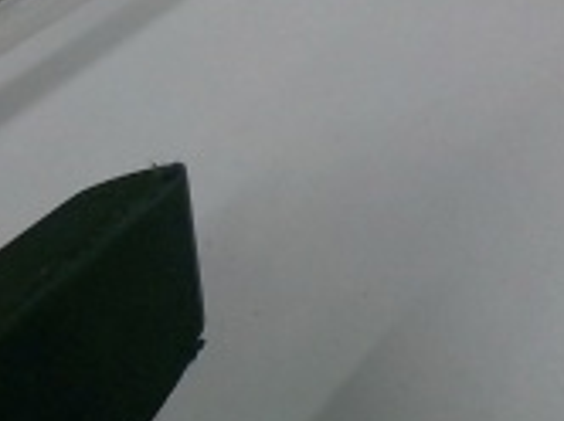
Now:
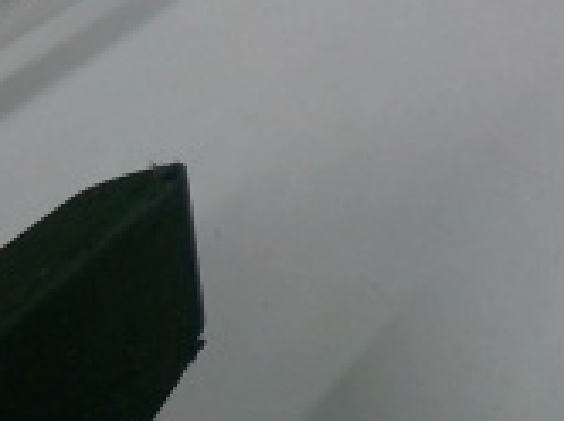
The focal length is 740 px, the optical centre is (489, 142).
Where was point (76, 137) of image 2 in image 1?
[69, 147]
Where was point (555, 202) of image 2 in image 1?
[550, 207]
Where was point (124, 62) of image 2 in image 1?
[117, 72]
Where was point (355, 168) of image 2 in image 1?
[348, 175]
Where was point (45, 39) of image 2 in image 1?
[39, 49]
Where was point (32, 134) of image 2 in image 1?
[25, 144]
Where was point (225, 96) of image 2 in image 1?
[219, 105]
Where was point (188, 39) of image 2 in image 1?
[182, 47]
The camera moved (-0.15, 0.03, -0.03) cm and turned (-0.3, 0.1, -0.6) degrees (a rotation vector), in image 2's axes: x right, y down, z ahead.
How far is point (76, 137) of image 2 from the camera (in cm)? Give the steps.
In image 1: (69, 147)
Lens distortion: small
With the camera's turn undone = (69, 147) rotated by (0.3, -0.1, 0.6) degrees = (67, 139)
Disparity in x = 67 − 76 = -9 px, too small to triangulate
Depth ≈ 14.5 cm
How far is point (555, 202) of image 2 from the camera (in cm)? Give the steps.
In image 1: (550, 207)
Lens distortion: small
With the camera's turn undone = (550, 207) rotated by (0.3, -0.1, 0.6) degrees = (548, 204)
Disparity in x = 548 − 555 = -7 px, too small to triangulate
Depth ≈ 14.6 cm
